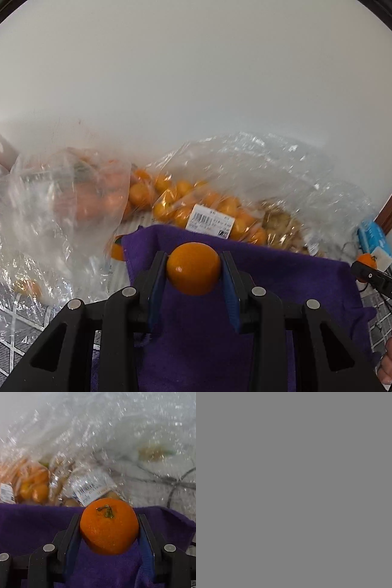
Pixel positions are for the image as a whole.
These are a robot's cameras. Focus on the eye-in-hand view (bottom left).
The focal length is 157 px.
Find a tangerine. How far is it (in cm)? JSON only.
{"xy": [109, 526], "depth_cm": 9.4}
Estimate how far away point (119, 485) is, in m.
0.205
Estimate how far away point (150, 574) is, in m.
0.066
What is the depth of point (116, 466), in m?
0.212
